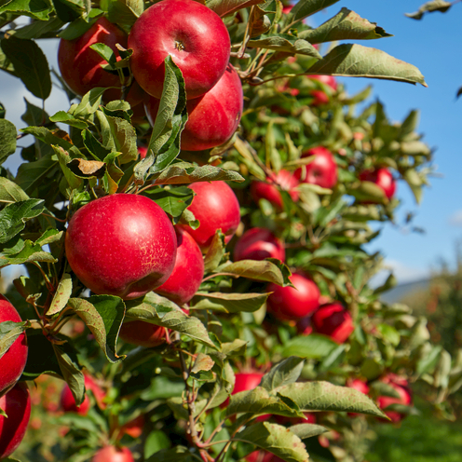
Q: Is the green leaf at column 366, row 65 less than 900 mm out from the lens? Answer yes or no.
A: yes
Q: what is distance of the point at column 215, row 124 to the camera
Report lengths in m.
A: 0.461 m from the camera.
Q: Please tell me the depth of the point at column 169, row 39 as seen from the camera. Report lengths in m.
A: Looks like 0.428 m.
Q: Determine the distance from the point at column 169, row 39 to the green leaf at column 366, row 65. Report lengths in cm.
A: 13.5 cm or so.
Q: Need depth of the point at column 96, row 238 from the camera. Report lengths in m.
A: The depth is 0.399 m.
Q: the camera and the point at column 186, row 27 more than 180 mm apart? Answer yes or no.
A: yes
